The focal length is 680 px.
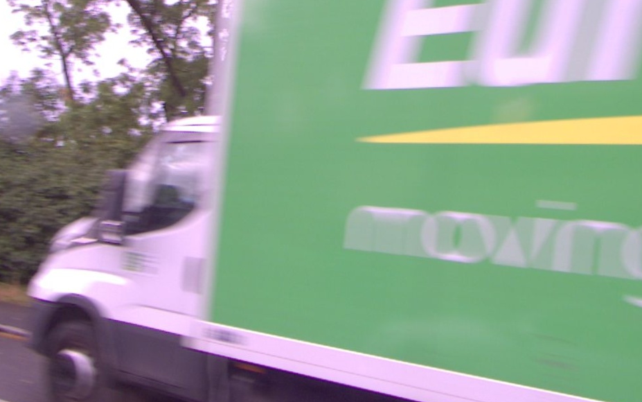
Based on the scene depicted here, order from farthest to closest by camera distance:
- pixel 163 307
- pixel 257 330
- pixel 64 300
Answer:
pixel 64 300, pixel 163 307, pixel 257 330

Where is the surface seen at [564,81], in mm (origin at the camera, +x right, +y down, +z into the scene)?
(1041, -486, 2907)

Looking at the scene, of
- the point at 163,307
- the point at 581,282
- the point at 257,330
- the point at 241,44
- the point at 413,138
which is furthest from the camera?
the point at 163,307

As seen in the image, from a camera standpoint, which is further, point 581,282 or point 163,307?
point 163,307

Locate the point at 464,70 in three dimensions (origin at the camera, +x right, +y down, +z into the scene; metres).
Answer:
(0.66, -0.58, 3.17)

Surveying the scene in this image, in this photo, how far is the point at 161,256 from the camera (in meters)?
4.62

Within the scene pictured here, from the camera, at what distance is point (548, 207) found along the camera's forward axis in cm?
288

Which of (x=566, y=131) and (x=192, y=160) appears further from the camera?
(x=192, y=160)

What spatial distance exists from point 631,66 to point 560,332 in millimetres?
1082

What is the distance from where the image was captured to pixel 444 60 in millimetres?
3239

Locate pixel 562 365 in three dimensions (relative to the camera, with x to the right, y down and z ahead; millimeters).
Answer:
(993, 652, 2743)

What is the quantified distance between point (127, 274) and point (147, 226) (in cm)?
35

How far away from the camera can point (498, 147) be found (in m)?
3.03

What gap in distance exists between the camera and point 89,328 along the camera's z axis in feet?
16.5

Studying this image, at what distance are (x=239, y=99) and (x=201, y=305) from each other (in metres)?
1.15

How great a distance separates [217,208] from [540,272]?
189cm

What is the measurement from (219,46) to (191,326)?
1.68 m

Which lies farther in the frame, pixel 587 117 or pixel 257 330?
pixel 257 330

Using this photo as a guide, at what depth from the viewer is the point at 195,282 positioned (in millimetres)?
3973

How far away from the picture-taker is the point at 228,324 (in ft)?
12.5

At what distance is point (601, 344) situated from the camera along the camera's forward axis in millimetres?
2665

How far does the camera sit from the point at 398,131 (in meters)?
3.33

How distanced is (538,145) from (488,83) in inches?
14.7
